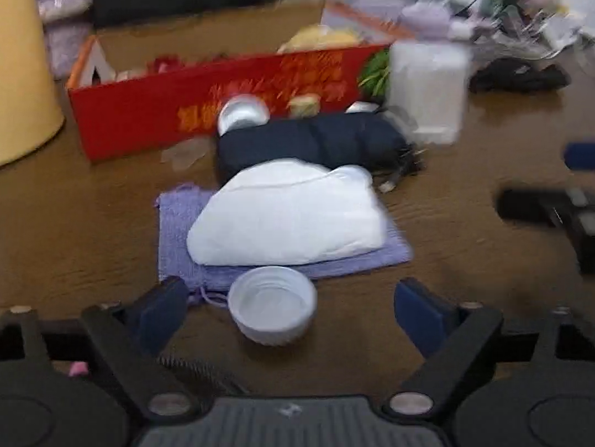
With the gripper at the image centre, which of its sides is more likely to bump the purple cloth located at column 181, row 230, left or right?
A. right
B. left
=> B
Looking at a transparency of this image from the side where it reads correctly, is the purple cloth located at column 181, row 230 to the right or left?
A. right
B. left
=> B
